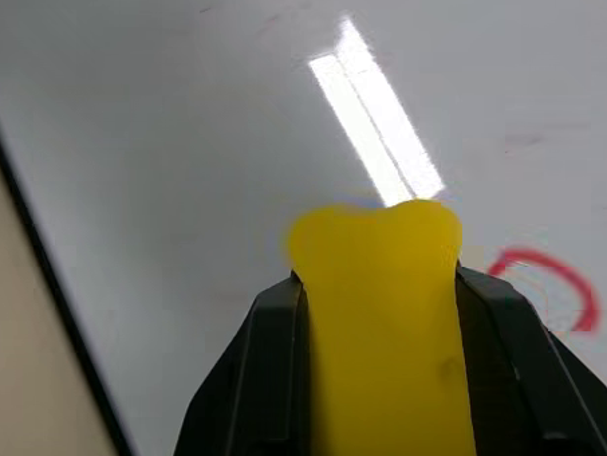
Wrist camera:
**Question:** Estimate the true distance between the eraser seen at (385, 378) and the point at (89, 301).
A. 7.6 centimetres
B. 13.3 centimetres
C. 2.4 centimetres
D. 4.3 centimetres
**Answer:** A

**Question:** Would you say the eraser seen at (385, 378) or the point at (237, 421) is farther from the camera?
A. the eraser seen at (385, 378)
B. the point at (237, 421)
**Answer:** A

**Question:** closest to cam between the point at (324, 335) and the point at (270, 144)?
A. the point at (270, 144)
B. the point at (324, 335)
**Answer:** B

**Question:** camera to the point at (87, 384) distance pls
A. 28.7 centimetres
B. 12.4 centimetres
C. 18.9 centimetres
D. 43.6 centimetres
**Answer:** B

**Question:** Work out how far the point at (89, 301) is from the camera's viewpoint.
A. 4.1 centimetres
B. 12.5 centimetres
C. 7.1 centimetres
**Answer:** B

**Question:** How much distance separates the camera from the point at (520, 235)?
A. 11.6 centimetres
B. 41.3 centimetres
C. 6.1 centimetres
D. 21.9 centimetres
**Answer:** A

